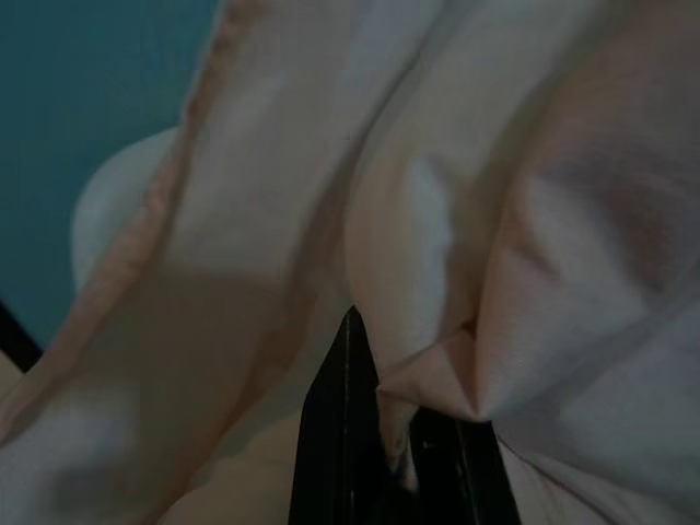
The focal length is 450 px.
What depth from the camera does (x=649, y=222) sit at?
0.066 metres

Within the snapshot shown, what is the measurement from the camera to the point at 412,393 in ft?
0.217

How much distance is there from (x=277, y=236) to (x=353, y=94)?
0.126 feet

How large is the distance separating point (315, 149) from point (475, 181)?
0.040 meters

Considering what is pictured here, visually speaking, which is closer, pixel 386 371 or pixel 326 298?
pixel 386 371

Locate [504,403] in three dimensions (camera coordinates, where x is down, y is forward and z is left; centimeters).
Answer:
(2.0, 6.3, -2.1)

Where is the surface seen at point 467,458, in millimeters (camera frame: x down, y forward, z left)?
(28, 62, -16)

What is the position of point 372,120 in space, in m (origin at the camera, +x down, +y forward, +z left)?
(-0.031, 0.099, -0.004)

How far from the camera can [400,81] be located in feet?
0.313

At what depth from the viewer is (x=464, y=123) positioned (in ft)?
0.282

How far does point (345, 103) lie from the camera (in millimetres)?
100

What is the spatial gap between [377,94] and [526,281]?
0.055 meters

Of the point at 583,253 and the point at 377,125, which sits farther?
the point at 377,125

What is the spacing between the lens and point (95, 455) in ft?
0.400

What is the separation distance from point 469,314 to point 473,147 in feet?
0.106

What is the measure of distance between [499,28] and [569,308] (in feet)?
0.193

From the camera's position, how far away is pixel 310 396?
0.237 feet

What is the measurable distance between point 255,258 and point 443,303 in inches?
2.31

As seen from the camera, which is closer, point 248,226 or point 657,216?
point 657,216

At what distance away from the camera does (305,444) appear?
6.7 cm

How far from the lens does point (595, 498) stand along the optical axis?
94mm
